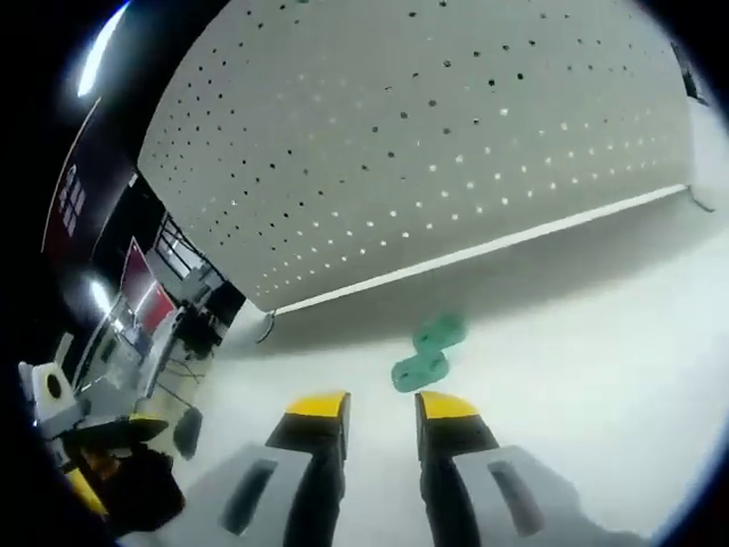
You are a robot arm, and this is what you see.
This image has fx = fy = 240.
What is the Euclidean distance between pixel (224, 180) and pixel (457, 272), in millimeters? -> 274
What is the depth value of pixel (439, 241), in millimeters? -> 233
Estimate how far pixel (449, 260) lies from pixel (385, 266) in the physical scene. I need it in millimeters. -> 70
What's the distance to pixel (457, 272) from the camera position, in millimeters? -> 234
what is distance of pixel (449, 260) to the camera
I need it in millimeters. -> 251
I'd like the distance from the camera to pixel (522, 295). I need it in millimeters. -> 173
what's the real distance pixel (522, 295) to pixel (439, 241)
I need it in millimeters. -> 98
